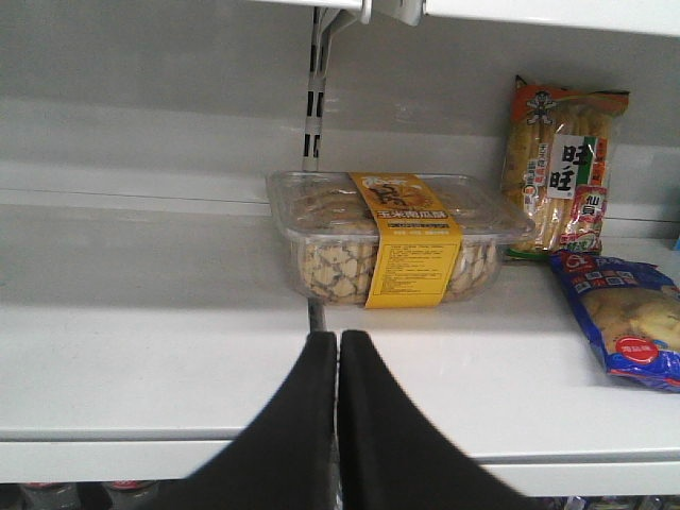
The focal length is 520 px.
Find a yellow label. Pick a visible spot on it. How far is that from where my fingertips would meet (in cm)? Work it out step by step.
Where the fingertips would meet: at (343, 370), depth ≈ 12.0 cm
Yellow label: at (421, 236), depth ≈ 45.6 cm
Ahead = object depth − fingertip depth = 45.6 − 12.0 = 33.6 cm
Right of the fingertips ≈ 6.8 cm
Down from the fingertips ≈ -3.3 cm
Straight-line distance = √(ahead² + right² + down²) = √(33.6² + 6.8² + (-3.3)²) = 34.4 cm
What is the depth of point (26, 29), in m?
0.549
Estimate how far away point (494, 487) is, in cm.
6.3
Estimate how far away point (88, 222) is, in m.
0.605
